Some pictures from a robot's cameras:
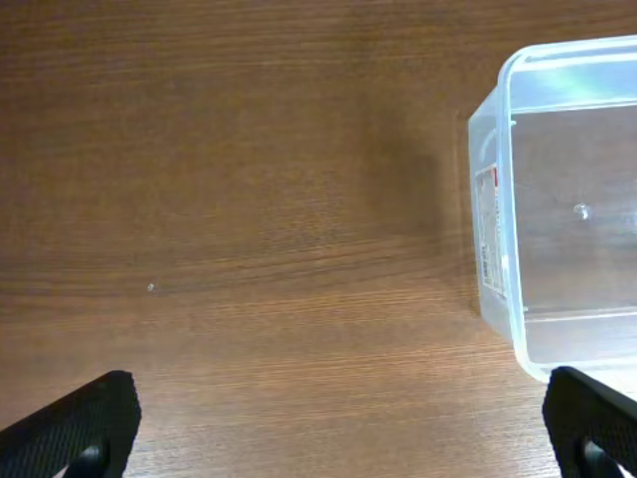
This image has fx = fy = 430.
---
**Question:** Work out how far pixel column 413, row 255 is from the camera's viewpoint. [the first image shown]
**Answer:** It's 32.8 centimeters away.

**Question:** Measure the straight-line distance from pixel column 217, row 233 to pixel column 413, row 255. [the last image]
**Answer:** Somewhere around 15.1 centimeters.

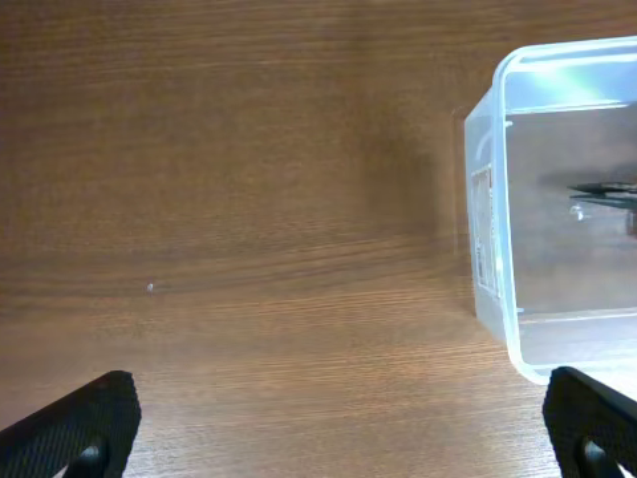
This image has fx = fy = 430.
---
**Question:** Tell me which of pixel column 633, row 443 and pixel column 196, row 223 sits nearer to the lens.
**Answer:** The nearer one is pixel column 633, row 443.

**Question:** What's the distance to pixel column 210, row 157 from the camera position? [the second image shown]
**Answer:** Its depth is about 33.0 centimeters.

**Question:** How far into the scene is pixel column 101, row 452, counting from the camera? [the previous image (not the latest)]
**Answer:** Roughly 8.5 centimeters from the viewpoint.

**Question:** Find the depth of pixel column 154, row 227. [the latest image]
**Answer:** Around 33.4 centimeters.

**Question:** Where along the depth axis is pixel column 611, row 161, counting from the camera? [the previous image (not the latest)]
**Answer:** Its depth is about 31.7 centimeters.

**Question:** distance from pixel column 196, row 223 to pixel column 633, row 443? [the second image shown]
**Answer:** Somewhere around 30.5 centimeters.

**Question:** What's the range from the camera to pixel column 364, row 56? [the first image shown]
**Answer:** 32.7 centimeters from the camera.

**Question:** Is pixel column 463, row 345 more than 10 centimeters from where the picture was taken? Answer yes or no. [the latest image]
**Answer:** Yes

